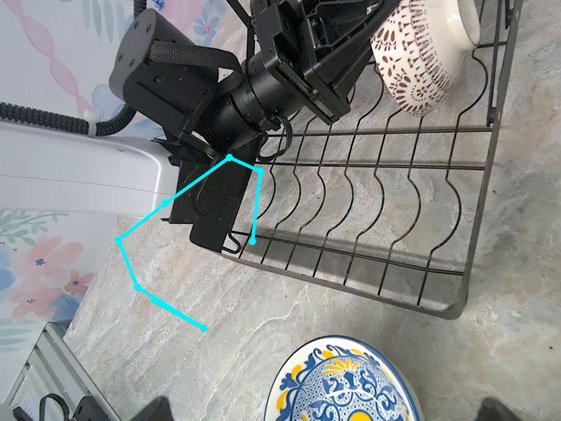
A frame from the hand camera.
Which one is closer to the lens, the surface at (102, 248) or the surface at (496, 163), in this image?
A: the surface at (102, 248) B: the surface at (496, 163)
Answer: B: the surface at (496, 163)
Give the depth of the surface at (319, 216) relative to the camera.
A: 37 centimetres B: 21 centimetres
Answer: A: 37 centimetres
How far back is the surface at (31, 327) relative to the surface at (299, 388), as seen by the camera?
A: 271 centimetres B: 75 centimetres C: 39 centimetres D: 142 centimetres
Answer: C: 39 centimetres
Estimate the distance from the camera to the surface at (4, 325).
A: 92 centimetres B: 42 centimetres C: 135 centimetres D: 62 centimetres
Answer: D: 62 centimetres
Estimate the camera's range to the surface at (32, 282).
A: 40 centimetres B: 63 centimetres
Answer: B: 63 centimetres
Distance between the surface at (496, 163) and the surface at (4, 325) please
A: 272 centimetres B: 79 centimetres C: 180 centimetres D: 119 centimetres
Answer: B: 79 centimetres
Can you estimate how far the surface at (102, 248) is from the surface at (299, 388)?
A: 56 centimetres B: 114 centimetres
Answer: A: 56 centimetres
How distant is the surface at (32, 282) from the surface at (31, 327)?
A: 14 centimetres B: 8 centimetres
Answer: B: 8 centimetres
